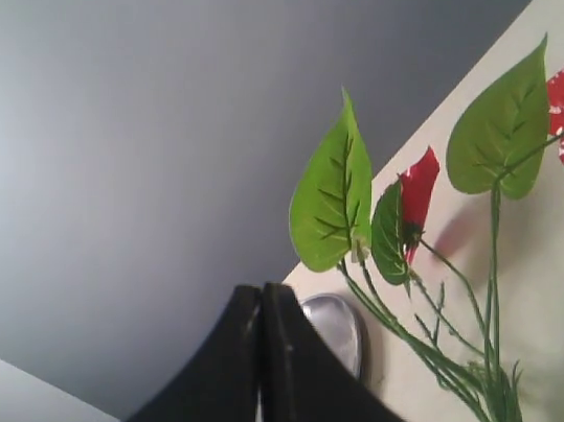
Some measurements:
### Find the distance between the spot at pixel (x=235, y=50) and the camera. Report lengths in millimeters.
roughly 902 millimeters

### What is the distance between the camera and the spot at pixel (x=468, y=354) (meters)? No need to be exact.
roughly 0.38 meters

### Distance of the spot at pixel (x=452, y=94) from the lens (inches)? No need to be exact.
roughly 24 inches

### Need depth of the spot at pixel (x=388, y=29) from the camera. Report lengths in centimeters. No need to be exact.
roughly 90 centimeters

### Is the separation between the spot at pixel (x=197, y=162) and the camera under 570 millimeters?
no

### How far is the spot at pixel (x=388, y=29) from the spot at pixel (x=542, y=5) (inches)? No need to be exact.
roughly 15 inches

